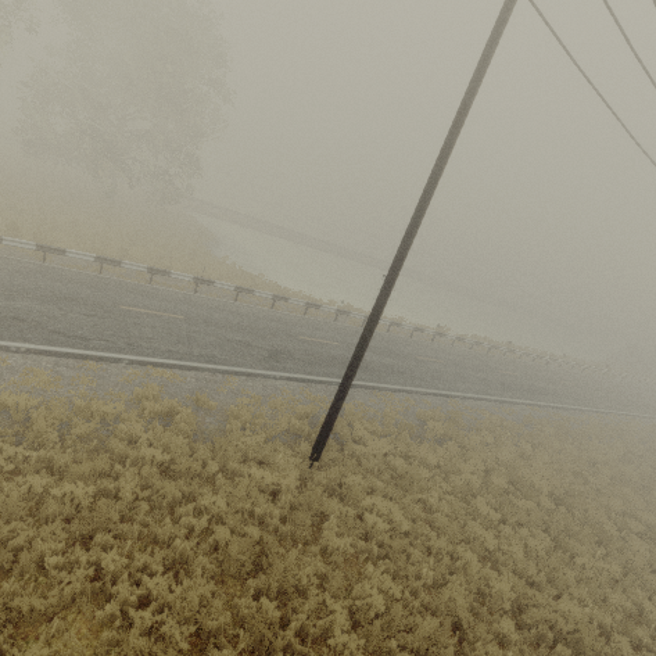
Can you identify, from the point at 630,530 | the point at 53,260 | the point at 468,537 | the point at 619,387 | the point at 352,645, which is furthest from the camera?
the point at 619,387

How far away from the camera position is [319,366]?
57.9ft

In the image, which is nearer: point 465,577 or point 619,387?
point 465,577

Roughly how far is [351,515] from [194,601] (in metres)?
4.37

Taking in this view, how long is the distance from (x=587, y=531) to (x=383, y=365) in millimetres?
10454

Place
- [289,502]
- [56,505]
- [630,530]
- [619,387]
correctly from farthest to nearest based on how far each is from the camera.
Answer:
[619,387] → [630,530] → [289,502] → [56,505]

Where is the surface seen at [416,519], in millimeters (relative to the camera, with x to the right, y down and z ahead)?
(2265, 4879, 11034)

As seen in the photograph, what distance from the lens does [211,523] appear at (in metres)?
8.32

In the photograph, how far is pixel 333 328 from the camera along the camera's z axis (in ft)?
77.7

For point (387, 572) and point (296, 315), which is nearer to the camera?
point (387, 572)

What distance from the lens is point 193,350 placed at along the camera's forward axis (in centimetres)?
1492

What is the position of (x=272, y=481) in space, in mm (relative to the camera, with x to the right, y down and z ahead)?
(-1270, 3577, 10136)

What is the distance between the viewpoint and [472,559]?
9483 millimetres

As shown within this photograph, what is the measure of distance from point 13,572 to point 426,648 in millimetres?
6747

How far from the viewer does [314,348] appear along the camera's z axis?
63.2 feet

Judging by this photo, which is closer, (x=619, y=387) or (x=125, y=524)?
(x=125, y=524)

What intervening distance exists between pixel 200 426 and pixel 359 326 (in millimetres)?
16654

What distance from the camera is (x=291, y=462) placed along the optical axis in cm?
1113

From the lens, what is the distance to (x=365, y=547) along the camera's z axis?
9.32 meters
